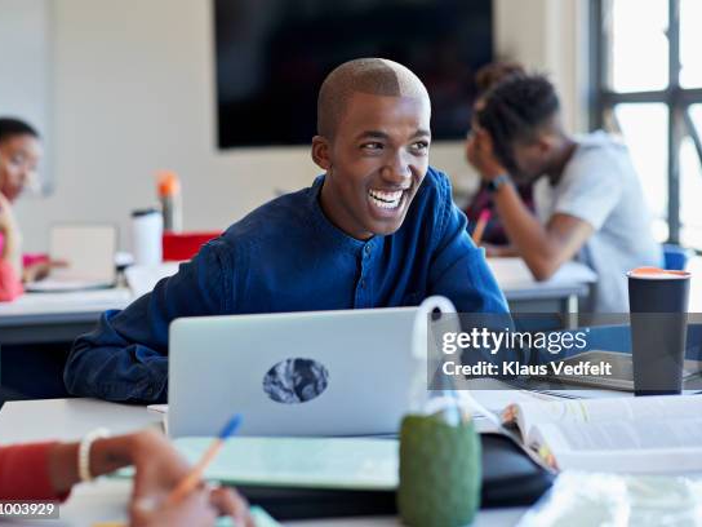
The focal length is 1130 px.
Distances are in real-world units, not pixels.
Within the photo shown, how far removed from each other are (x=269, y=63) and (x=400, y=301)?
4196 mm

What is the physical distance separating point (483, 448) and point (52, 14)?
4.82m

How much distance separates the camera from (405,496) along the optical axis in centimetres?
118

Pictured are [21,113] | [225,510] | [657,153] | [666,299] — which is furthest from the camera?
[21,113]

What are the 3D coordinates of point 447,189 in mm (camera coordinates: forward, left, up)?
(1976, -168, 129)

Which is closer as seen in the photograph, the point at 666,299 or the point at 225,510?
the point at 225,510

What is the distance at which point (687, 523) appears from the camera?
119cm

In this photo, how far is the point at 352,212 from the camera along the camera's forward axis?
177 cm

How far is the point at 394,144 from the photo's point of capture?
5.57ft

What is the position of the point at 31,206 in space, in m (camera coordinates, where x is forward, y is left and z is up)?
(5.77, 1.62, 0.29)

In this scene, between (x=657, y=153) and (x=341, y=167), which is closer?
(x=341, y=167)

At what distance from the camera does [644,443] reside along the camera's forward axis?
1420mm

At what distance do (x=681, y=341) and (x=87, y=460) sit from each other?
0.89 m

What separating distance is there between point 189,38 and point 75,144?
790 millimetres

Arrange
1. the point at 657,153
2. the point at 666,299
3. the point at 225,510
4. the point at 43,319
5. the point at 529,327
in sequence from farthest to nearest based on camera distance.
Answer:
the point at 657,153, the point at 43,319, the point at 529,327, the point at 666,299, the point at 225,510

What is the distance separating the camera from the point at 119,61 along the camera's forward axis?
5.74 m

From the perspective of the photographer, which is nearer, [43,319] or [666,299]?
[666,299]

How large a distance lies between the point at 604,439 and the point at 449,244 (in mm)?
584

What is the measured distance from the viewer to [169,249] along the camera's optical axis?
3737 mm

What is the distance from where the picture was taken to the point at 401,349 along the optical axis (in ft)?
4.56

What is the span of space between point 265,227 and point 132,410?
350 millimetres

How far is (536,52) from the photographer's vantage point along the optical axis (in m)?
5.62

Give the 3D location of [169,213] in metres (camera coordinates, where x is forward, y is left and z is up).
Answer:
(4.18, 0.67, 0.18)
